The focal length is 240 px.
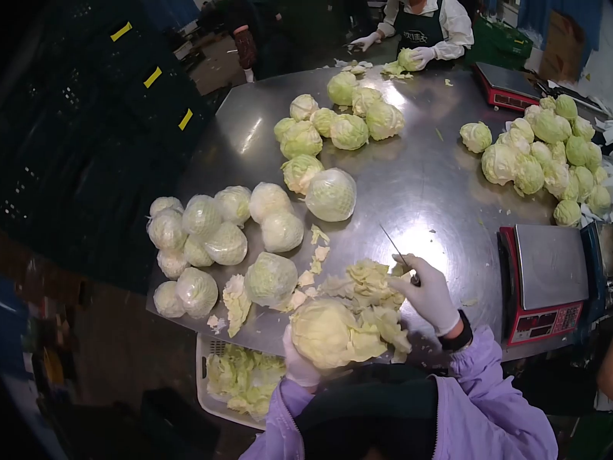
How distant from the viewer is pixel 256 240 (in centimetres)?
74.4

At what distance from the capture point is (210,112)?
3.680ft

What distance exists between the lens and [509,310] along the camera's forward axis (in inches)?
16.16

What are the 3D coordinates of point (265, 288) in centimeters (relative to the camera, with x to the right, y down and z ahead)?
(-9.6, 13.6, 53.0)

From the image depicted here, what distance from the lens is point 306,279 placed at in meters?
0.631

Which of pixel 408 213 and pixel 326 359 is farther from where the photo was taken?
pixel 408 213

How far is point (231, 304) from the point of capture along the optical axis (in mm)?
646

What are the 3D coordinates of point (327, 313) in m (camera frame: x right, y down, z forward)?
(0.028, 0.118, 0.320)

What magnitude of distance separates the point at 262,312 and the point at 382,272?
0.351 meters

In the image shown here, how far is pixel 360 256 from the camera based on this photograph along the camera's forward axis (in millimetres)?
606

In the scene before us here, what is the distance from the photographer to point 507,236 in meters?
0.450

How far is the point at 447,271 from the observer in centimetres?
52.5

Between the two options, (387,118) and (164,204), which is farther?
(164,204)

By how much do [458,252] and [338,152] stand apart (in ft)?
1.691

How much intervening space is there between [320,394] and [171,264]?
2.007ft

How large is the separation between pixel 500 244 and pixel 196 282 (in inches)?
33.65

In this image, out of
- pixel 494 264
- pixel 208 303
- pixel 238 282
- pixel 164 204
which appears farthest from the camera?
pixel 164 204

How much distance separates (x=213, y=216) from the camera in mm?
603

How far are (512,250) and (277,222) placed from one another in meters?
0.621

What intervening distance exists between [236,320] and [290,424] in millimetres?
422

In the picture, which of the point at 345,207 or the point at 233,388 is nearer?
the point at 345,207

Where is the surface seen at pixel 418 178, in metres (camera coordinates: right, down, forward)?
(0.343, -0.158, 0.655)

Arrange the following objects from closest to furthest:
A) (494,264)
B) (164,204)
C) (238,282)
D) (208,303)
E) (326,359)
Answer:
(326,359), (494,264), (208,303), (238,282), (164,204)
